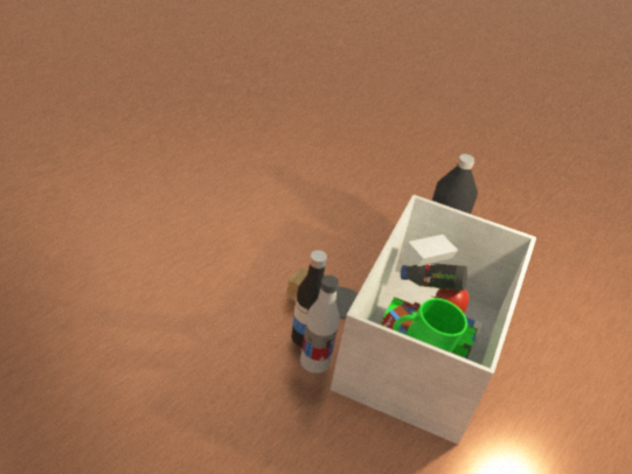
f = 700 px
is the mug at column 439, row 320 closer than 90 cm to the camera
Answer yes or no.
No
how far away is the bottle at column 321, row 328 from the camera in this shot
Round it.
128 cm
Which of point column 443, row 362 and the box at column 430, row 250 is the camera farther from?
The box at column 430, row 250
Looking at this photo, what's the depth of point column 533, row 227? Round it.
179 cm
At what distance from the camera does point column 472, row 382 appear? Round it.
117 cm
